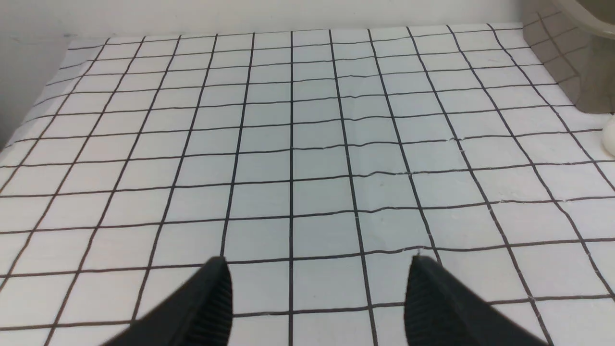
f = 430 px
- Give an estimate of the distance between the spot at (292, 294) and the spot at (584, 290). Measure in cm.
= 17.6
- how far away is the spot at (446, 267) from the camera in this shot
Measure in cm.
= 27.9
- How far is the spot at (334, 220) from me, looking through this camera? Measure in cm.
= 31.3
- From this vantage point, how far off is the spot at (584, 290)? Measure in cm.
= 26.3
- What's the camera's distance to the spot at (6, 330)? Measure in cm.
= 26.0
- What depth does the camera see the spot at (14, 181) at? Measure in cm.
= 36.0
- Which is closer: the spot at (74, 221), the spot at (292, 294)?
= spot at (292, 294)
